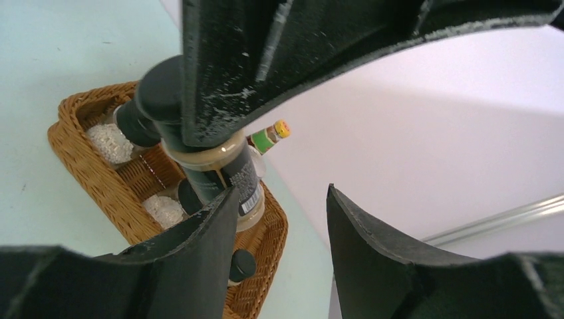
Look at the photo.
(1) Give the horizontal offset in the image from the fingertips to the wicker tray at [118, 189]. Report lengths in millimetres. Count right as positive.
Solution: -198
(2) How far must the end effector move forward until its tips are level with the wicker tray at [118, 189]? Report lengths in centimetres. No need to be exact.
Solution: 11
